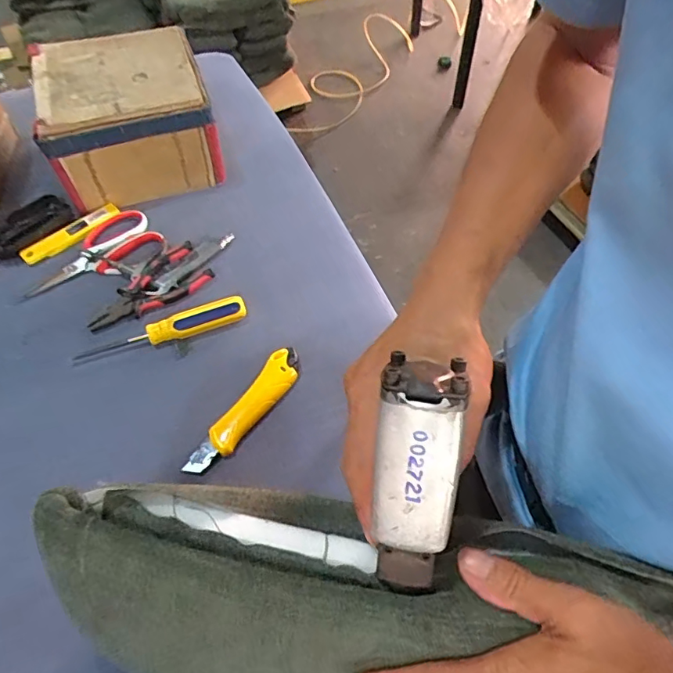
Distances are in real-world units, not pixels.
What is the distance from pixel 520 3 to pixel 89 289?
1754 millimetres

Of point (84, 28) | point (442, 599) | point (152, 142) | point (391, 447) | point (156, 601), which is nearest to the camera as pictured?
point (391, 447)

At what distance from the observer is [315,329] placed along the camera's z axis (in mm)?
612

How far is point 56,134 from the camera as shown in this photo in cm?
63.3

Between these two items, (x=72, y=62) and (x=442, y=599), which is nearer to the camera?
(x=442, y=599)

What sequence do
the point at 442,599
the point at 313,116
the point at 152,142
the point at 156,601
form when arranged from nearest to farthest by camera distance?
the point at 442,599, the point at 156,601, the point at 152,142, the point at 313,116

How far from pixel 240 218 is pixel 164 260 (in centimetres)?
12.8

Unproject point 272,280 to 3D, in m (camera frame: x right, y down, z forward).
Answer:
(-0.082, -0.072, 0.661)

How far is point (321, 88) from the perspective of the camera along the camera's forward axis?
2171 mm

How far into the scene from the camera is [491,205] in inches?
12.89

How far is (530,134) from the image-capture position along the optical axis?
13.19 inches

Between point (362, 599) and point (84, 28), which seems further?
point (84, 28)

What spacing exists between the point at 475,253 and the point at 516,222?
0.125 feet

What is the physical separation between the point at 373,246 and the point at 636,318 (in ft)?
4.790

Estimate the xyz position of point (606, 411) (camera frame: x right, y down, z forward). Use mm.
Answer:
(149, 41, 286)

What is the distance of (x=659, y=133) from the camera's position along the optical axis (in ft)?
0.742

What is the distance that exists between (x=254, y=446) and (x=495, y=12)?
1780 millimetres

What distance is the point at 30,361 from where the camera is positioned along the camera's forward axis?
1.936ft

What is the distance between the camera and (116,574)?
31.0 centimetres

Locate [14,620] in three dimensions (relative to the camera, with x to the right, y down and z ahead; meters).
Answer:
(-0.283, 0.249, 0.454)

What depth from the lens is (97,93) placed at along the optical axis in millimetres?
669

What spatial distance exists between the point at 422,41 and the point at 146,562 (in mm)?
2549

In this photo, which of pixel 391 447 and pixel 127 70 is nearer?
pixel 391 447
